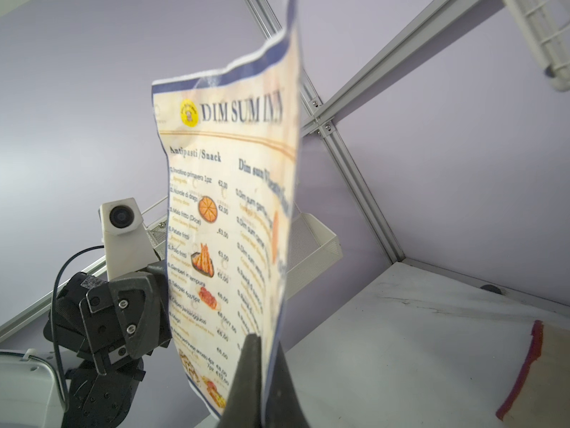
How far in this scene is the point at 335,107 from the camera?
1.719 feet

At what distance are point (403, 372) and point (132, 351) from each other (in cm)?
38.8

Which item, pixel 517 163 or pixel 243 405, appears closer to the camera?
pixel 243 405

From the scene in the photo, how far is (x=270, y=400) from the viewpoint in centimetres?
6.4

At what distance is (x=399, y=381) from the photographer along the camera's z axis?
15.10 inches

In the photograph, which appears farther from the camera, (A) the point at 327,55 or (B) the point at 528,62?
(A) the point at 327,55

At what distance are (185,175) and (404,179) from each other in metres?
0.48

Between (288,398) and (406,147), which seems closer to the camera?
(288,398)

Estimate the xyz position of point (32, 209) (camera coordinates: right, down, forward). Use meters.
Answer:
(-0.553, -0.008, 0.466)

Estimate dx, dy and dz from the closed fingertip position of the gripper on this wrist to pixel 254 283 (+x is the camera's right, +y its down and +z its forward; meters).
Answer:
(-0.003, -0.023, 0.002)

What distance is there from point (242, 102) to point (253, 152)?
17mm

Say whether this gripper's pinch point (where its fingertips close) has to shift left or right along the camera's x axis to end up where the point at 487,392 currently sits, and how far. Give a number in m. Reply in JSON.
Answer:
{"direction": "right", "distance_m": 0.250}

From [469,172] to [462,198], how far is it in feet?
0.16

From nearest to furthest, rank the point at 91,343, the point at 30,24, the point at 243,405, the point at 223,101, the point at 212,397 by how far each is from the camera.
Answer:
the point at 243,405 < the point at 223,101 < the point at 212,397 < the point at 91,343 < the point at 30,24

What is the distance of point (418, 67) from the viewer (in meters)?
0.35

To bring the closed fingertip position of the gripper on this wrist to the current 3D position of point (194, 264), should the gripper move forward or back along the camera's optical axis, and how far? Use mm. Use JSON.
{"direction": "forward", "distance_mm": 45}

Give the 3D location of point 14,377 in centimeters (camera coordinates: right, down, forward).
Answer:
(-27.9, 15.8, 22.0)

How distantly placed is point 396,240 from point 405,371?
323mm

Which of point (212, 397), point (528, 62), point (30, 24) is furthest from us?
point (30, 24)

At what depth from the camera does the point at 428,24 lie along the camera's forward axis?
0.942ft

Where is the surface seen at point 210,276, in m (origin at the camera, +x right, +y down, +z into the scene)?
(-0.042, 0.032, 0.132)

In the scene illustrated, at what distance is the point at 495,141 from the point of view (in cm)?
33.1

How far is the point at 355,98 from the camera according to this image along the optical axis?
491mm

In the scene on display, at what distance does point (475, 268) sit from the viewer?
0.48 meters

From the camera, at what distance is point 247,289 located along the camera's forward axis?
0.10 metres

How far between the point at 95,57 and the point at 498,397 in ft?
2.85

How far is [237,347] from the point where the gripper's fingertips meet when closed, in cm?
2.9
